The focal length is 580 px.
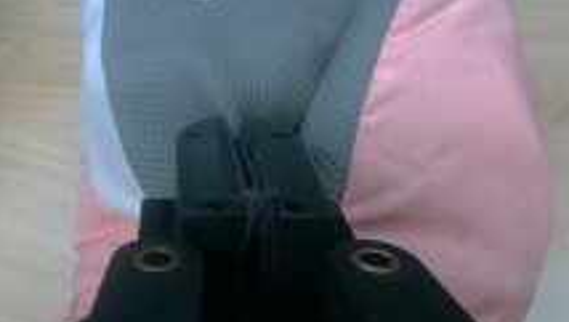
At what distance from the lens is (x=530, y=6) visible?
342 mm

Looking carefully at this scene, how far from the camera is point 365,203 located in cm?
13.0

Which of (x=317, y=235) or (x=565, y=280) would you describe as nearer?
(x=317, y=235)

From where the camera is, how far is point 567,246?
0.264m

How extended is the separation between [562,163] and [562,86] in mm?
47

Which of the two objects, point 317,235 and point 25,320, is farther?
point 25,320

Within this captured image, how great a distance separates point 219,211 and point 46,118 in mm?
265

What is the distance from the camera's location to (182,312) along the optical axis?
0.062 metres

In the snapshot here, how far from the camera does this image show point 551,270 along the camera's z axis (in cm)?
25.8

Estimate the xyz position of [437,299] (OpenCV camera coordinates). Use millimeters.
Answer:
(16, 15, 69)

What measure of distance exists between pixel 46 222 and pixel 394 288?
243 mm

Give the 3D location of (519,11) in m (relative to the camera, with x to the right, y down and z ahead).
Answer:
(0.125, -0.082, 0.341)

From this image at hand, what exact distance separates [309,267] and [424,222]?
56 mm

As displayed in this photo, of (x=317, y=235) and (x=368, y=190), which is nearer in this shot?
(x=317, y=235)

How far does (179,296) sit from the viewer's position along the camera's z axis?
0.212 ft

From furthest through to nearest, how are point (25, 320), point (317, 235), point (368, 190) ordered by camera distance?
point (25, 320), point (368, 190), point (317, 235)

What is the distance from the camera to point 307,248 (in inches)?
3.21

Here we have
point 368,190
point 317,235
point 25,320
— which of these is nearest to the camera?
point 317,235

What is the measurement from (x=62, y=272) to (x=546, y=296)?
0.205 m

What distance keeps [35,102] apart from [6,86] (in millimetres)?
26

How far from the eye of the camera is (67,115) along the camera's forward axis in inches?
12.30

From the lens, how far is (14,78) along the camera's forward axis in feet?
1.083

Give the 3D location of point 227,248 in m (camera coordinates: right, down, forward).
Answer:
(-0.008, 0.012, 0.082)
